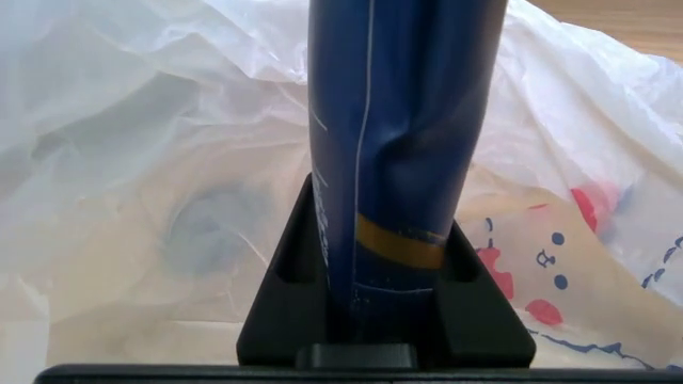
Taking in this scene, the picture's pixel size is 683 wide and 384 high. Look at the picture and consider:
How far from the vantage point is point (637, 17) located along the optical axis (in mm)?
314

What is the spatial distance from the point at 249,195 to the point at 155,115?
0.222 feet

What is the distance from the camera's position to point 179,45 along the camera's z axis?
0.128 m

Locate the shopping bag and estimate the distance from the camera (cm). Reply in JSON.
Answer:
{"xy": [139, 181], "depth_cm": 16.2}

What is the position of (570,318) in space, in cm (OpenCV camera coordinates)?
(11.6, 6.3, 17.2)

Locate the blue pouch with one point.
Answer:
[400, 139]

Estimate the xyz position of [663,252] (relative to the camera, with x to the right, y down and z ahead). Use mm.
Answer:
(139, 26, 146)

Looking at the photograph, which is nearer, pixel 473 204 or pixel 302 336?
pixel 302 336

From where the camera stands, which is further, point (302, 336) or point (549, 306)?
point (549, 306)

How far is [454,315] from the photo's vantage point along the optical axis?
0.071 metres

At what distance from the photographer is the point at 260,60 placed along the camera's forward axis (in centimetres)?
13.6

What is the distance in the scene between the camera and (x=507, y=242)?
7.83 inches

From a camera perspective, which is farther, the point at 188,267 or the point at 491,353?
the point at 188,267

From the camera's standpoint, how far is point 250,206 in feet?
0.654

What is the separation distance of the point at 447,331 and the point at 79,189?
150 mm

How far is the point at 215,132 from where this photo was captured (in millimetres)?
169

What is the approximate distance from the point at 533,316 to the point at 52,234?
0.220 m

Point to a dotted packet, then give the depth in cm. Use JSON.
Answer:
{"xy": [534, 277], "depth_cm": 18.7}

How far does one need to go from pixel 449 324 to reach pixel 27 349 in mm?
154

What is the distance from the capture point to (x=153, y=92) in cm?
14.0
